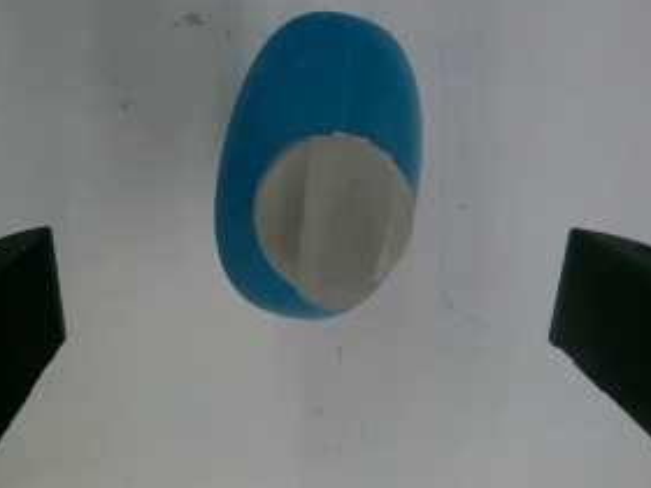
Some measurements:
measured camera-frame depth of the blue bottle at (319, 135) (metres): 0.105
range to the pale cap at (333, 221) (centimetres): 10.1
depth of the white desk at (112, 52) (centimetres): 27.7
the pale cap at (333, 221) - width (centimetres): 3.3
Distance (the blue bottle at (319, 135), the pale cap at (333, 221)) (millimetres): 18
